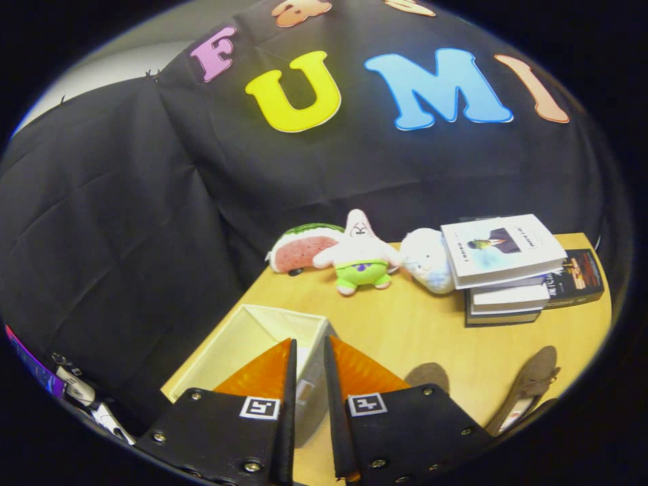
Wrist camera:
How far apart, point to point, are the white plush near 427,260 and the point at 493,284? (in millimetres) 158
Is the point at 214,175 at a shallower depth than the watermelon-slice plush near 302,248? No.
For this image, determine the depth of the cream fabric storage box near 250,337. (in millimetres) 395
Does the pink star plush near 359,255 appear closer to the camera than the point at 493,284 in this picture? No.
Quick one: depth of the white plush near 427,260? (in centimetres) 43.3
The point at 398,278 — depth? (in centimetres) 54.1
